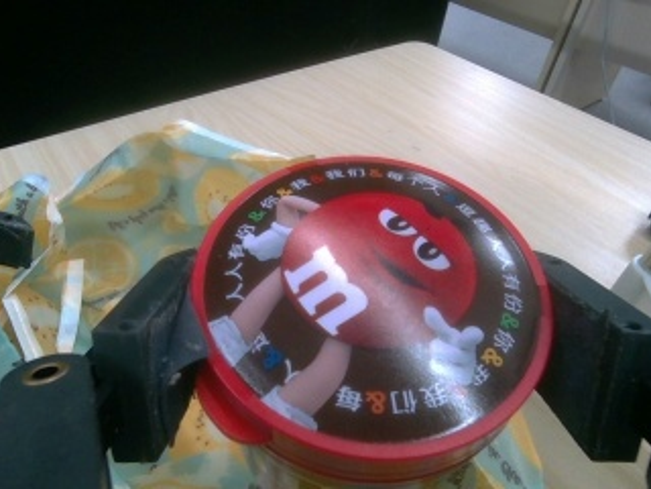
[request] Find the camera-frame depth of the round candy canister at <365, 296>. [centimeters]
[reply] Roughly 8 cm.
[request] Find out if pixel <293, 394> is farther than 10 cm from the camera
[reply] no
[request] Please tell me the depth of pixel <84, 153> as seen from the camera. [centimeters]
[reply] I'd say 35 cm.
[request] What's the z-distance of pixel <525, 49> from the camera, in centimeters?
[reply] About 224 cm from the camera.
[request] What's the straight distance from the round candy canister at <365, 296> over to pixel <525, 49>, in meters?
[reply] Somewhere around 2.58 m.
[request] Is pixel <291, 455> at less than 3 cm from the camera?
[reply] no
